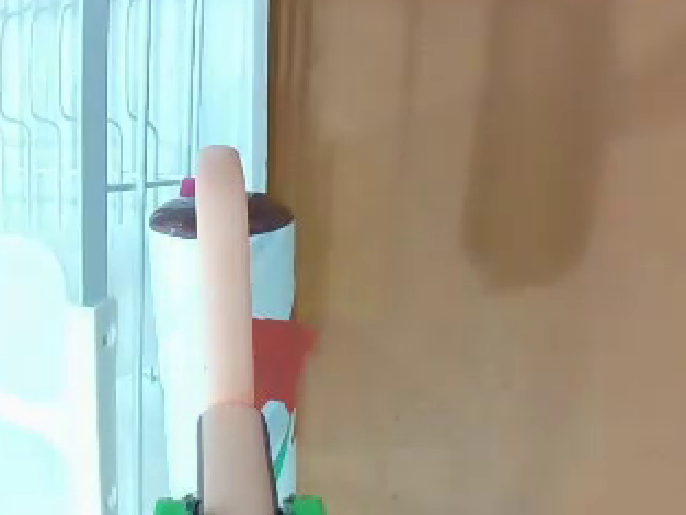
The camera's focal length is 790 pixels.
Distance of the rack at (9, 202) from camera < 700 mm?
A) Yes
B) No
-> A
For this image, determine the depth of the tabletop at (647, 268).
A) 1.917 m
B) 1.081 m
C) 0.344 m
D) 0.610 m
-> C
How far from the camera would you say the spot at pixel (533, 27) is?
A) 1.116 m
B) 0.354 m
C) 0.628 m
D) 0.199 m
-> B
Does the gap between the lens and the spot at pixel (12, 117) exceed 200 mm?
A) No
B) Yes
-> B
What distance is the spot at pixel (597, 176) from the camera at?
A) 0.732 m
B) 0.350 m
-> B
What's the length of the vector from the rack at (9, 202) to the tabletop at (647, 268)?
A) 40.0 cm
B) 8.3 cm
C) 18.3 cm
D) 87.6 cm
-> A
